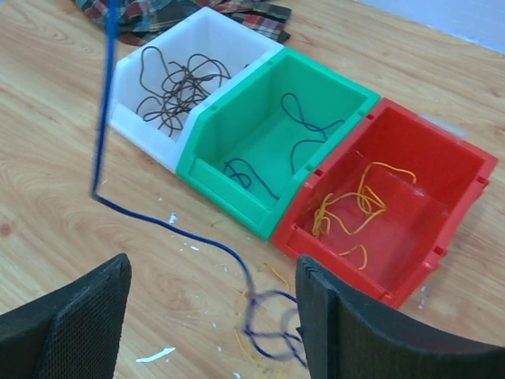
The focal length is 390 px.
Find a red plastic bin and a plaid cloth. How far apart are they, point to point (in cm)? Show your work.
Red plastic bin: at (406, 235), depth ~ 39.0 cm
Plaid cloth: at (149, 17), depth ~ 55.5 cm
Offset across the image ~ 42.2 cm
Depth offset = 55.5 - 39.0 = 16.5 cm
Total distance = sqrt(offset across the image**2 + depth offset**2) = sqrt(42.2**2 + 16.5**2) = 45.3 cm
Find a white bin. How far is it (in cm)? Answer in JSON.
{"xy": [207, 33], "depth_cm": 47.4}
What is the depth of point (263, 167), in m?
0.433
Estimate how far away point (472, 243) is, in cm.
38.9
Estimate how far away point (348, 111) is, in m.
0.411
